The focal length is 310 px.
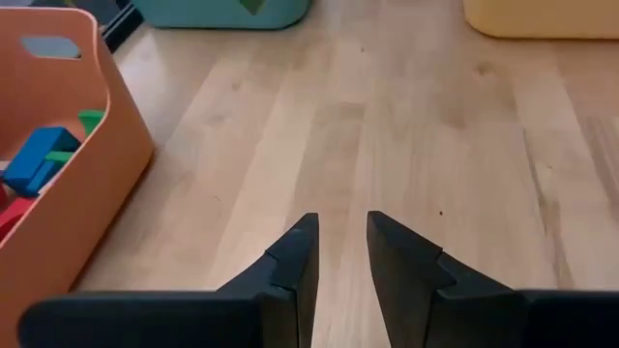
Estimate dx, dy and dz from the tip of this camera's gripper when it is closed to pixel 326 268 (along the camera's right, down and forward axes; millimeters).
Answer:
(0, 45, 113)

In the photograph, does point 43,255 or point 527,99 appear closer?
point 43,255

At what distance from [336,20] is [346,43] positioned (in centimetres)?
5.4

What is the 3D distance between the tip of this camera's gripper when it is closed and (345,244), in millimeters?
126

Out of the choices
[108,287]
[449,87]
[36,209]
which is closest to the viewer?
[36,209]

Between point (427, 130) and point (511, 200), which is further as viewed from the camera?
point (427, 130)

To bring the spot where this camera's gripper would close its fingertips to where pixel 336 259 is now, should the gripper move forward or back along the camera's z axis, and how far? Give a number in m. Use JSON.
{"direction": "forward", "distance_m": 0.115}

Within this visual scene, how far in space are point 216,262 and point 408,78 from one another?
25.8cm

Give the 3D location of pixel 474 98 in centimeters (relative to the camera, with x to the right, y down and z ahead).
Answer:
(15.7, -7.7, 30.2)

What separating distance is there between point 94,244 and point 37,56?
0.175 metres

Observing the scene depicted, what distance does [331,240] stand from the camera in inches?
9.21

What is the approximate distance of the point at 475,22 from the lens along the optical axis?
34.9 cm

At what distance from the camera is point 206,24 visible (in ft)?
1.363

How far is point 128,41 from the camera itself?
1.435ft

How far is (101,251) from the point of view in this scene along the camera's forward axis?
24.9 cm

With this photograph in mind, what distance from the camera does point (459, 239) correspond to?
22.3 cm

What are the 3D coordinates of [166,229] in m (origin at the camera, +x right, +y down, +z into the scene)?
(-0.118, 0.042, 0.254)

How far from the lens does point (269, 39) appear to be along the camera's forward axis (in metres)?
0.400

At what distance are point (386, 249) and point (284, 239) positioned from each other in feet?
0.088

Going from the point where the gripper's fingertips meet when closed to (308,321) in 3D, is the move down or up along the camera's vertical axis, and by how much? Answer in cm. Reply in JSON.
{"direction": "down", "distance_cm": 1.8}

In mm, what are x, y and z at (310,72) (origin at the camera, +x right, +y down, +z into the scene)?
(-1, -118, 351)

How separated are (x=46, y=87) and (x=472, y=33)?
0.449 meters

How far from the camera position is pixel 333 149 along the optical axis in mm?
284

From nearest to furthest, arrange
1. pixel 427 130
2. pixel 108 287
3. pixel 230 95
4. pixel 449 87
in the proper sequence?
pixel 108 287 → pixel 427 130 → pixel 449 87 → pixel 230 95

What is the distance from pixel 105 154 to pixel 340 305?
208 millimetres

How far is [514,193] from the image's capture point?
23.9cm

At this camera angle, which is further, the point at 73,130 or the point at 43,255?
the point at 73,130
